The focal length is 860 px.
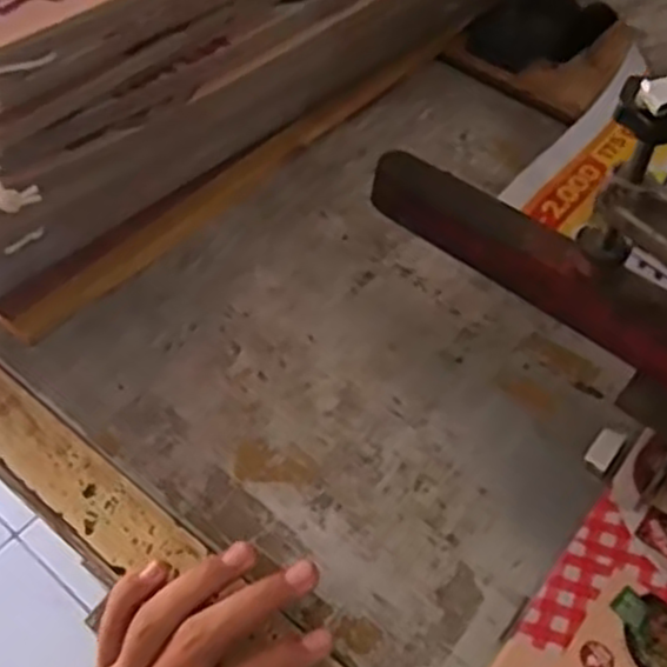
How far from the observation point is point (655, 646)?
1.286 feet

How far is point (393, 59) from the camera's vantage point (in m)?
0.631

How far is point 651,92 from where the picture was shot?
32.1cm

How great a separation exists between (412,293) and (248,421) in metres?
0.131

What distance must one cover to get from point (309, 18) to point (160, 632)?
1.250 ft

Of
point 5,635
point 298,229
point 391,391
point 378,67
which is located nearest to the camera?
point 391,391

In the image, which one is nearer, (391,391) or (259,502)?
(259,502)

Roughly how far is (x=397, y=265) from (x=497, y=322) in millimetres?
71

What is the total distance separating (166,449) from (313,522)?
8.4 centimetres

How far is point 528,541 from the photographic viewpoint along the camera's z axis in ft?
1.378

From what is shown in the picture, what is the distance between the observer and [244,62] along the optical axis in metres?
0.524

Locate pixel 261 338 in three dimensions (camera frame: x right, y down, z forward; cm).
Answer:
(-4.0, 0.2, 48.4)

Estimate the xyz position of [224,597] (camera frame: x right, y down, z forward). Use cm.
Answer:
(-4.7, 11.4, 38.2)

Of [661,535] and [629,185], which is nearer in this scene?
[629,185]

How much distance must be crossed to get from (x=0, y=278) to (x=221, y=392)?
0.138m

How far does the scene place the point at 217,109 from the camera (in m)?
0.524

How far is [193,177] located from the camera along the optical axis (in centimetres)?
54.0

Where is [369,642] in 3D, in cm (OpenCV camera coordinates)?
(1.6, 13.6, 38.8)

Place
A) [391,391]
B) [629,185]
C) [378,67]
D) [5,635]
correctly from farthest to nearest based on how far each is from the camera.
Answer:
[5,635], [378,67], [391,391], [629,185]

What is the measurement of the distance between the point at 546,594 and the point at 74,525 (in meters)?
0.223

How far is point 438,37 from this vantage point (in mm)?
660

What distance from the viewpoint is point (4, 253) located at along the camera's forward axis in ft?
1.515

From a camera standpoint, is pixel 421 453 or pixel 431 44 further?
pixel 431 44
